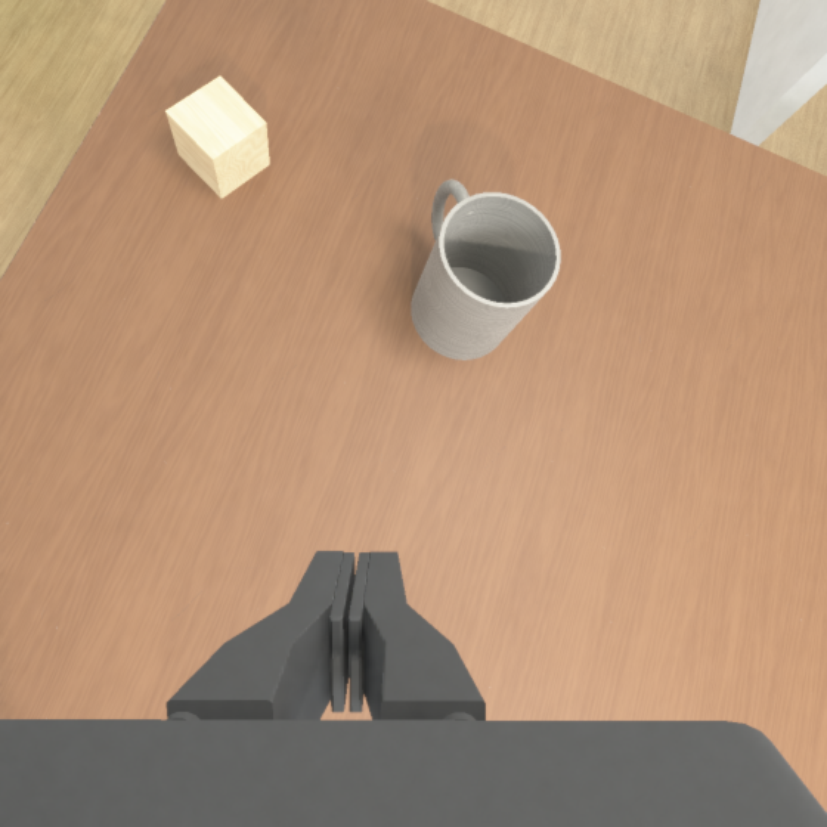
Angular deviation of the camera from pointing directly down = 17 deg
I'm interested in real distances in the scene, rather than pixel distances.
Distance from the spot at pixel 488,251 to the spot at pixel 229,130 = 220 mm
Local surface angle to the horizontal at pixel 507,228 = 90 deg
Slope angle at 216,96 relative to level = 0 deg
